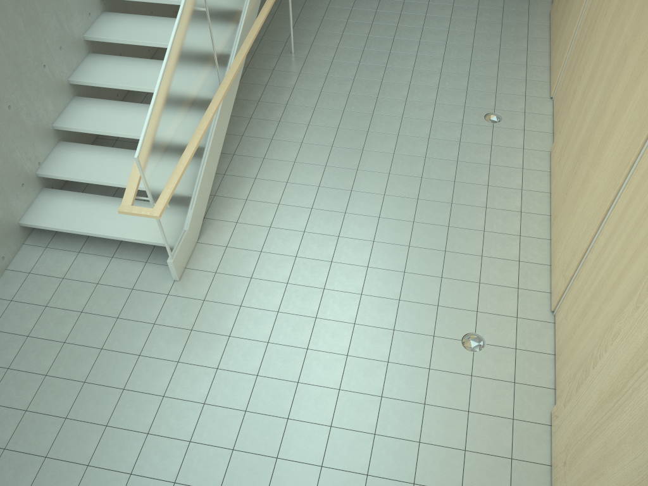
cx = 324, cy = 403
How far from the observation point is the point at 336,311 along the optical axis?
4.46 m

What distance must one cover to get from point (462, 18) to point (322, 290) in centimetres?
492

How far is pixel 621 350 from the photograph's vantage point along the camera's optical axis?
290 centimetres

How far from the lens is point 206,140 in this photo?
4766 mm

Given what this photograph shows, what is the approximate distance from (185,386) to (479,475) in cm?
226

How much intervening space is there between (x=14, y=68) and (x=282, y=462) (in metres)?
4.00

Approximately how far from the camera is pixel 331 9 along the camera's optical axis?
7.05m

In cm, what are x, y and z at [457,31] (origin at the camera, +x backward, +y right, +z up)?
(-672, 167, 466)

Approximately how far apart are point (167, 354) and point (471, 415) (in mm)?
2397

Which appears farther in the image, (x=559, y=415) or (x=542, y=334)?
(x=542, y=334)

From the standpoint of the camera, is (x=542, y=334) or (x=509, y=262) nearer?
(x=542, y=334)

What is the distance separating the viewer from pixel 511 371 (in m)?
4.14

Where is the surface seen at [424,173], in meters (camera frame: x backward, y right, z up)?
(-5.34, 1.00, 2.29)

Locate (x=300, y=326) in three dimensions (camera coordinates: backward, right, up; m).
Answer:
(-4.39, -0.19, 0.63)

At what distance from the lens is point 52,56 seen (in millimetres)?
4873

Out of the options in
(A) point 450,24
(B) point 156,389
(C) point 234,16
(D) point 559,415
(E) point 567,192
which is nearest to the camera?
(D) point 559,415

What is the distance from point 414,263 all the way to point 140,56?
4361 mm

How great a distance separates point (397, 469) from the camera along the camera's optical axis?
3.74 meters

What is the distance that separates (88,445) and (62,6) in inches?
162

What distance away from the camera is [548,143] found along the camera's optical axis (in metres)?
5.56

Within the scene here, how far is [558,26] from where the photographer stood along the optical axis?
6.20 meters

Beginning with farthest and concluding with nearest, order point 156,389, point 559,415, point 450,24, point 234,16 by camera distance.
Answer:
point 450,24
point 234,16
point 156,389
point 559,415

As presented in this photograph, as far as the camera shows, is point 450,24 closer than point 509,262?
No
